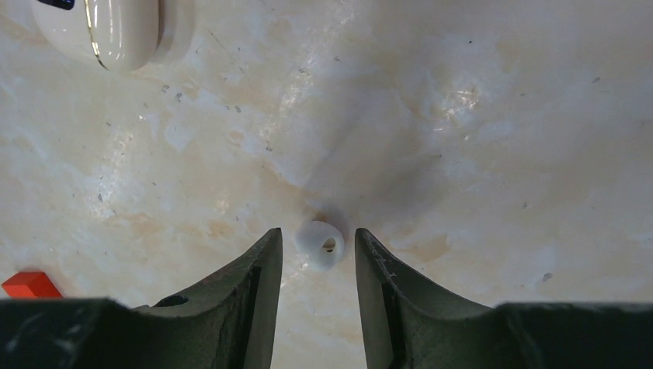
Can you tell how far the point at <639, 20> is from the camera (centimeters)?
10.7 cm.

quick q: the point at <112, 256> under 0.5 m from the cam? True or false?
True.

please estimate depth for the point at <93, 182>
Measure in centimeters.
18.7 cm.

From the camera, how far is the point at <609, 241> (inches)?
5.7 in.

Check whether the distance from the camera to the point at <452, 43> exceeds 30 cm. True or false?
False.

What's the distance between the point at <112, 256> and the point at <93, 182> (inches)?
2.2 in.

